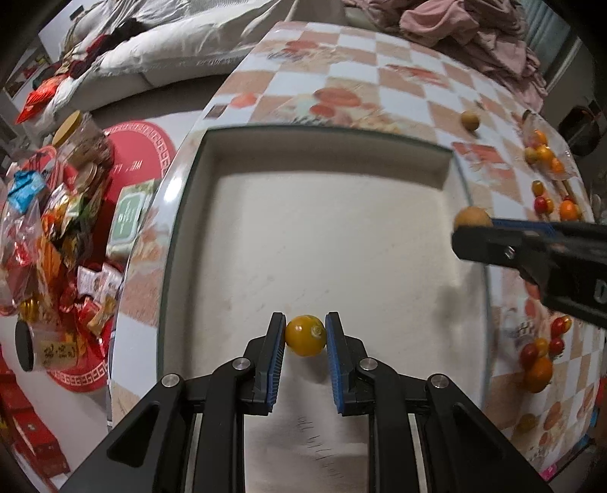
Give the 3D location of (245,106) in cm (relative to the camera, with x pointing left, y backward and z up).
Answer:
(6.4, -20.5, 16.3)

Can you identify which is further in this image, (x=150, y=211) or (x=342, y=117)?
(x=342, y=117)

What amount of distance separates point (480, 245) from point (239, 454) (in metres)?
0.12

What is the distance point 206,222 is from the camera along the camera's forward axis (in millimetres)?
164

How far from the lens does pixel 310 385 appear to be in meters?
0.13

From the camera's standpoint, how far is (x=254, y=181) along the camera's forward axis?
175 millimetres

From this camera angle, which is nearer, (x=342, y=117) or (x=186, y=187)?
(x=186, y=187)

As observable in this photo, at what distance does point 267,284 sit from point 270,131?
11.4 cm

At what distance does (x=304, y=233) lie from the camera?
162 mm

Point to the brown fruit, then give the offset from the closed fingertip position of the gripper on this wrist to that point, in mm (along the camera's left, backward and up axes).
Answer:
(472,217), offset (-88, 31, 57)

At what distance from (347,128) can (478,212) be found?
11.2cm

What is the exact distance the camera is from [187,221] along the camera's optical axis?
140 mm

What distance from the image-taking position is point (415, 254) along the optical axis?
0.16 metres

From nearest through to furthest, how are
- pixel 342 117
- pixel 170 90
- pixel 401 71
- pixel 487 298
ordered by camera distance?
1. pixel 487 298
2. pixel 342 117
3. pixel 401 71
4. pixel 170 90

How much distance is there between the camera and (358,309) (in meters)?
0.15

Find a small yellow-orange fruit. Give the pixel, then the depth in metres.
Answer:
[305, 335], 0.108 metres

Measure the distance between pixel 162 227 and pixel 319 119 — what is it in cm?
17.5

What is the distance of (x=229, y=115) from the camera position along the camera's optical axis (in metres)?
0.20

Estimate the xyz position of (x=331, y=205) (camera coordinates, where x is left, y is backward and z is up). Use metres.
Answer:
(-0.019, -0.170, 0.040)

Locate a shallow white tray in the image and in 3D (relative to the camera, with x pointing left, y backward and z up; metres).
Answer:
(213, 159), at (0.075, -0.166, 0.080)
